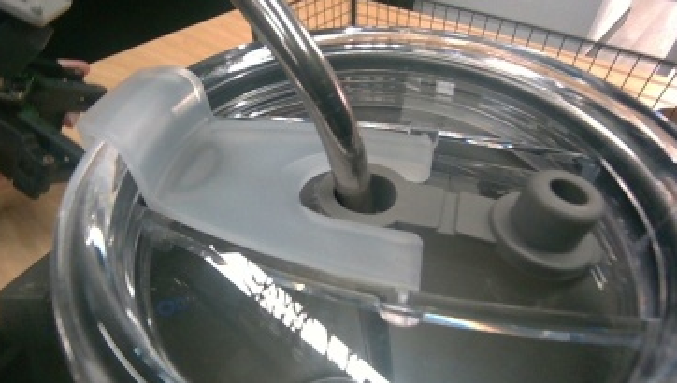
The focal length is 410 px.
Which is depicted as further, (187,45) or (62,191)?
(187,45)

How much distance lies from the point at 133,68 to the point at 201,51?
82 mm

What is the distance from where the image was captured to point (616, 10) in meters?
1.827

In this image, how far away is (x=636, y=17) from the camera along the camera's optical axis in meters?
2.167

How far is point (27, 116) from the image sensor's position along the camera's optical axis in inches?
8.66

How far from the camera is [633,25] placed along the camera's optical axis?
210.3cm

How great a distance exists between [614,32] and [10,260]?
245.1 cm

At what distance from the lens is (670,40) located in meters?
1.970

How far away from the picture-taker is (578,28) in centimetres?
162.8

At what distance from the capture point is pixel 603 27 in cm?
174.8

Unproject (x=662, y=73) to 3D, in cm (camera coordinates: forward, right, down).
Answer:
(43.7, 33.4, -12.2)

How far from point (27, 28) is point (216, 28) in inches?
13.87

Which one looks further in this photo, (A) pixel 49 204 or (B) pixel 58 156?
(A) pixel 49 204

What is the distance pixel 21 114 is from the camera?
0.219m

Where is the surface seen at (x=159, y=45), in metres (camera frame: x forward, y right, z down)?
(0.505, -0.228, -0.186)

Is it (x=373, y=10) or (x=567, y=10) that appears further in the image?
(x=567, y=10)
